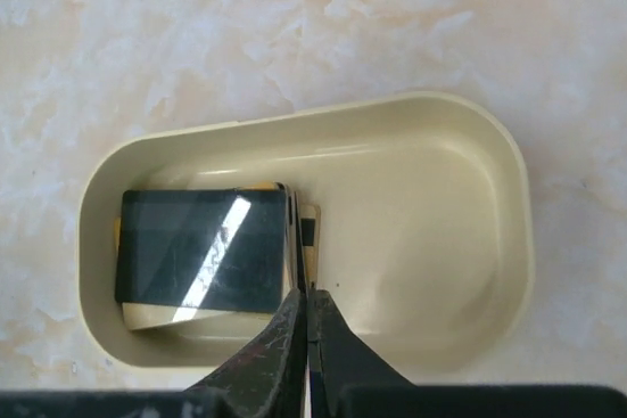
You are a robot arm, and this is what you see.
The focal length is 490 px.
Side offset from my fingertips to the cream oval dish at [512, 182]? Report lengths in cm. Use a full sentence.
For the fingers to line up with the cream oval dish at [512, 182], the hand should shift 8.1 centimetres to the right.

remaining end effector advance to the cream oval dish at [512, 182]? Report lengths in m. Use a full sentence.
The forward distance from the fingertips along the gripper's pointing direction to the cream oval dish at [512, 182] is 0.063 metres.

